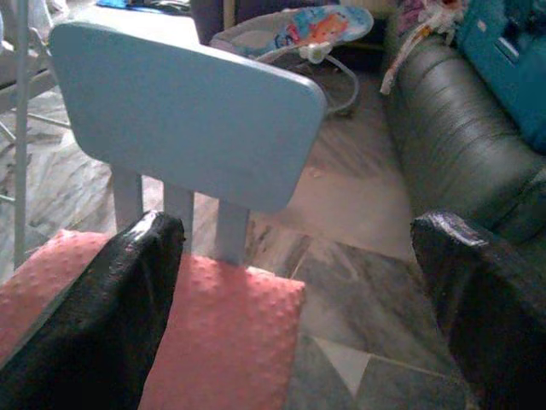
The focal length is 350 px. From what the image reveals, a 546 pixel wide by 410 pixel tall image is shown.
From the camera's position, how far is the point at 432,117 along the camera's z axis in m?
0.905

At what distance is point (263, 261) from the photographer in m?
0.963

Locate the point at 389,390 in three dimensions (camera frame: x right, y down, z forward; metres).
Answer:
(0.269, 0.425, 0.783)

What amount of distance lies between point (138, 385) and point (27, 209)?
1175mm

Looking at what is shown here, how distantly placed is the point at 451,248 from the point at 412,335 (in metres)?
0.905

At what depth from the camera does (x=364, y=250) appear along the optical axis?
101.7cm

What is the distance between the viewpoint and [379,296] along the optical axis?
0.926m

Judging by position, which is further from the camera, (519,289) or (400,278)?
(400,278)

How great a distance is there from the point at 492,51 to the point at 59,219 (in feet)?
4.048

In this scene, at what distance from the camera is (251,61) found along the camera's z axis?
15.04 inches

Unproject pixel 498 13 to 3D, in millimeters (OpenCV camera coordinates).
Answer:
(545, -453, 825)

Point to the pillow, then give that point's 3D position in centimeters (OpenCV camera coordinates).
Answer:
(214,342), at (-7.2, 17.9, 44.4)

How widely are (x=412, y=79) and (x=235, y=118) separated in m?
0.867

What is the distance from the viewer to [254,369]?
1.446 feet

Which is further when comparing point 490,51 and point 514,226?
point 490,51

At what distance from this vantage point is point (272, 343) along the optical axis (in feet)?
1.531

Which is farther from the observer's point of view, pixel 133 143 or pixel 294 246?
pixel 294 246

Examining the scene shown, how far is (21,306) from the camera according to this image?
0.444 metres
